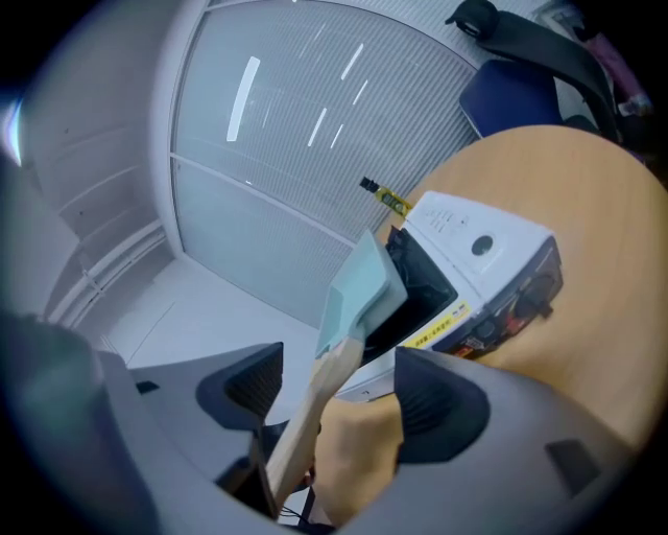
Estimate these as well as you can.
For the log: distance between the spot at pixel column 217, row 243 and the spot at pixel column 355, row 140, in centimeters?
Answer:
129.6 cm.
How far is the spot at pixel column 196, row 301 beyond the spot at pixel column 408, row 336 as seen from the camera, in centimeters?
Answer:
115.1 cm.
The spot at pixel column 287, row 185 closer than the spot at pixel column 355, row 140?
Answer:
No.
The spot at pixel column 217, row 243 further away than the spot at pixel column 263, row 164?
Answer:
Yes.
